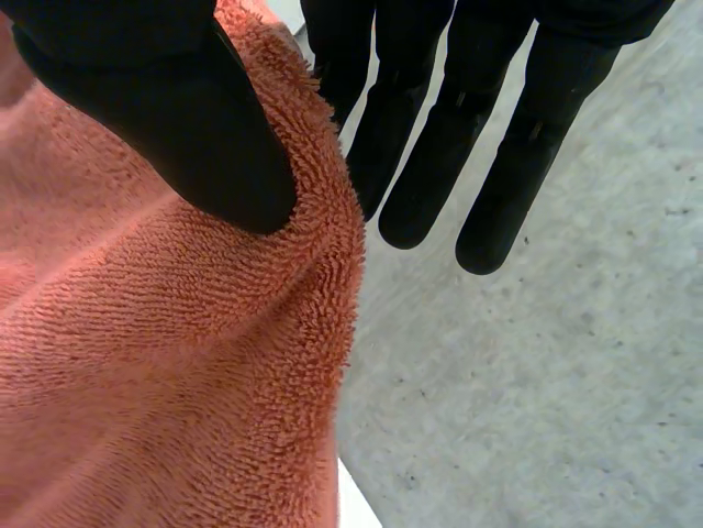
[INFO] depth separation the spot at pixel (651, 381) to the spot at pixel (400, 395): 139 mm.
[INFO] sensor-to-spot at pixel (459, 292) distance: 637 mm.
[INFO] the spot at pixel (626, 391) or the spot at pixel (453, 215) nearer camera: The spot at pixel (626, 391).
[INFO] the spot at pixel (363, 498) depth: 628 mm.
